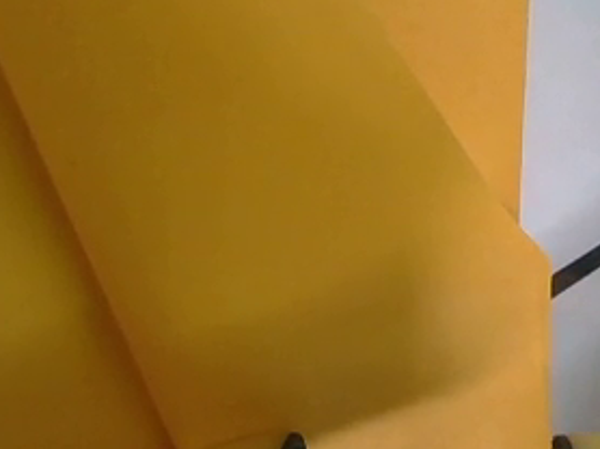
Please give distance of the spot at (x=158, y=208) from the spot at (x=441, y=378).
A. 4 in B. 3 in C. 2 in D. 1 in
C.

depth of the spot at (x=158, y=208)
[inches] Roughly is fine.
3 in

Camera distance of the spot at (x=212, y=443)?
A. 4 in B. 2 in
A.

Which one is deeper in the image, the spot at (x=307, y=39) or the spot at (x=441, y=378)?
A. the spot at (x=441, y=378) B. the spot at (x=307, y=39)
A.

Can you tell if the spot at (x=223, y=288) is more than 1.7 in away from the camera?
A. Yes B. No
A.

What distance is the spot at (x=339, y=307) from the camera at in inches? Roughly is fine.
4 in

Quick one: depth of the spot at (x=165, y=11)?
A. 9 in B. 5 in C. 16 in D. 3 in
D.

